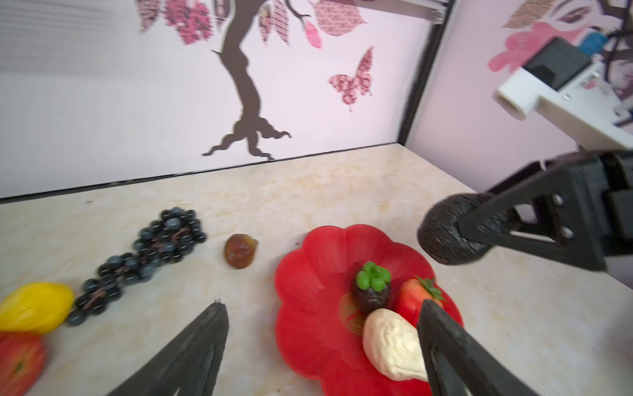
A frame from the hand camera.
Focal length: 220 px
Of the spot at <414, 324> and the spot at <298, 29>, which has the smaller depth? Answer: The spot at <414, 324>.
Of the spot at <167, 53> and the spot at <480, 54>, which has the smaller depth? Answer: The spot at <167, 53>.
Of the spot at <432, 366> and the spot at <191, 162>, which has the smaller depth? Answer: The spot at <432, 366>.
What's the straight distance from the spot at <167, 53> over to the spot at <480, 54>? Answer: ~0.790 meters.
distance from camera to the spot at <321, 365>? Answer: ~0.253 meters.
